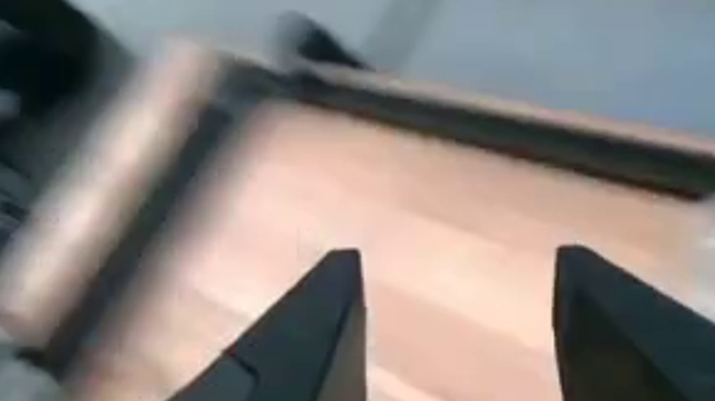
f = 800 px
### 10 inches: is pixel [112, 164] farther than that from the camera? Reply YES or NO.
YES

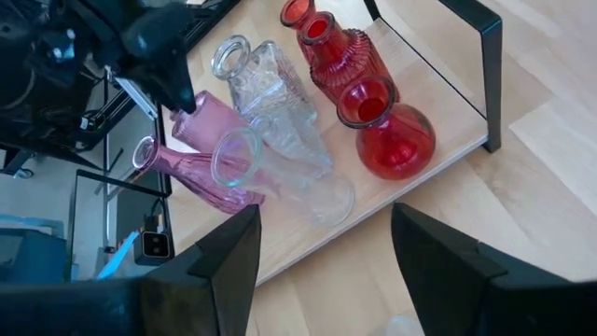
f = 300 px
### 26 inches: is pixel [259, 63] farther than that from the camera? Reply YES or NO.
NO

